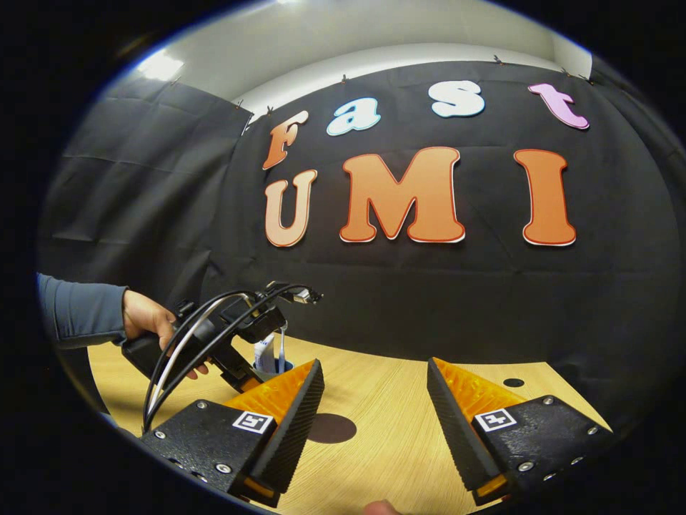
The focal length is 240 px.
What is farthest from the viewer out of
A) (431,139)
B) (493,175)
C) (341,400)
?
(431,139)

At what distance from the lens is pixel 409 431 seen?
24.4cm

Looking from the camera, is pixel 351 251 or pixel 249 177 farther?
pixel 249 177

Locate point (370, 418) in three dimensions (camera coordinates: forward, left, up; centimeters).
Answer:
(29.7, -3.6, -30.9)

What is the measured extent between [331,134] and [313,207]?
0.324m

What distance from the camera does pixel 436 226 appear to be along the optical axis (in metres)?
0.523

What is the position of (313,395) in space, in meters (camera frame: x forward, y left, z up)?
(0.114, 0.021, -0.093)

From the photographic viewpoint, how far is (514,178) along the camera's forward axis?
412 mm

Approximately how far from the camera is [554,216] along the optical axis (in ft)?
1.170

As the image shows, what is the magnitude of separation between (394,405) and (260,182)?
101.7 cm

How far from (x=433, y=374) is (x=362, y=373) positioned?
1.461 feet

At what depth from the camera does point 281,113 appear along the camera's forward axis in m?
0.940

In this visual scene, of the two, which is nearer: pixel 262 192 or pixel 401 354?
pixel 401 354

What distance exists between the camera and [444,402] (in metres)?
0.089

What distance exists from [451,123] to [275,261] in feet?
2.614

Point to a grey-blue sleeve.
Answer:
(80, 311)

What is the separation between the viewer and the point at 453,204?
498 mm

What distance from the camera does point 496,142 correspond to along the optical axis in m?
0.431
